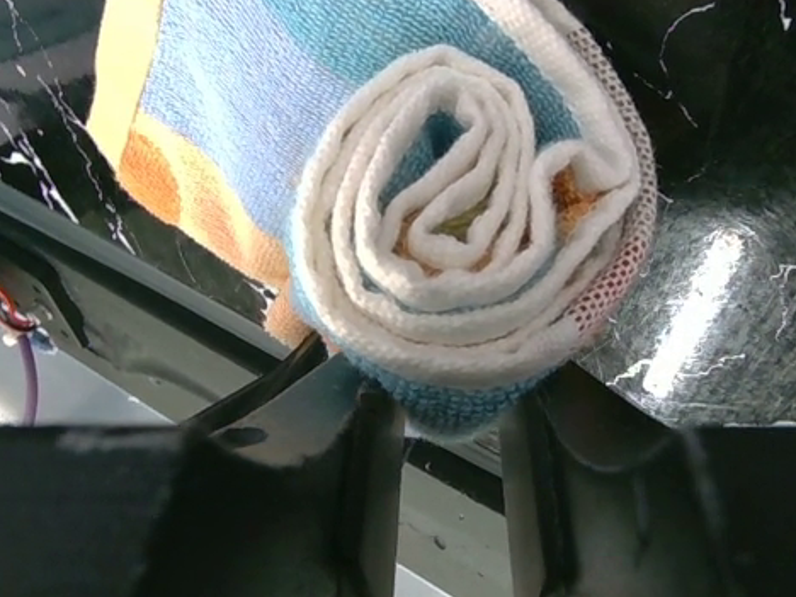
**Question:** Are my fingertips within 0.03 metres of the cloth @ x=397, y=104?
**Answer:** nope

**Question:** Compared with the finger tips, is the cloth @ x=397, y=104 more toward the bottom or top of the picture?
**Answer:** top

